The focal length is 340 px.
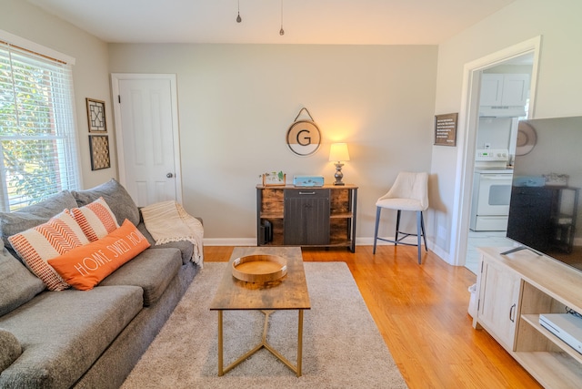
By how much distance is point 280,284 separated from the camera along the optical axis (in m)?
2.08

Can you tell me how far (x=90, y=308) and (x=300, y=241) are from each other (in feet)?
8.42

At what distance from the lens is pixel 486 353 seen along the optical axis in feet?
7.28

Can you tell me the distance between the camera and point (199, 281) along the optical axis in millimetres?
3281

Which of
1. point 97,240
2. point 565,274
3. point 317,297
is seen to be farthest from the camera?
point 317,297

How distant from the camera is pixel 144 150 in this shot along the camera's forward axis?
421 centimetres

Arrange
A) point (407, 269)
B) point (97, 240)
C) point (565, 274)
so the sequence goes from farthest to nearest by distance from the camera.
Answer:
point (407, 269)
point (97, 240)
point (565, 274)

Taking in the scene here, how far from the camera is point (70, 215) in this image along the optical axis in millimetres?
2420

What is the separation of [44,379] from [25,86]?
8.03 feet

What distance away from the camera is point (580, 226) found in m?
1.85

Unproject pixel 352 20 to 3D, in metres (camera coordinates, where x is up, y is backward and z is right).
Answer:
(1.64, -3.19, 0.58)

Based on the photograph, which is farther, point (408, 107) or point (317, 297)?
point (408, 107)

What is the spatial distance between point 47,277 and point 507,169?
5521 mm

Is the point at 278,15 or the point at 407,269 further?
the point at 407,269

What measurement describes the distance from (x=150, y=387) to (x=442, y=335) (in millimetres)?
1944

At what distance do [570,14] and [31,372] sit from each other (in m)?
3.49

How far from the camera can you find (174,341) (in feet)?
7.55

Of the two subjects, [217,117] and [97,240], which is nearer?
[97,240]

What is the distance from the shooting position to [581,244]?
72.6 inches

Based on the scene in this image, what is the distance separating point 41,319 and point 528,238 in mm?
2904

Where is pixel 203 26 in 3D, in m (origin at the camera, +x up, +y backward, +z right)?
(1.68, -3.39, -0.88)

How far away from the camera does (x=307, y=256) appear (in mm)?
4020

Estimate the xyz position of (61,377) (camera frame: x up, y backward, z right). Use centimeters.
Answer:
(-75, -138, -94)
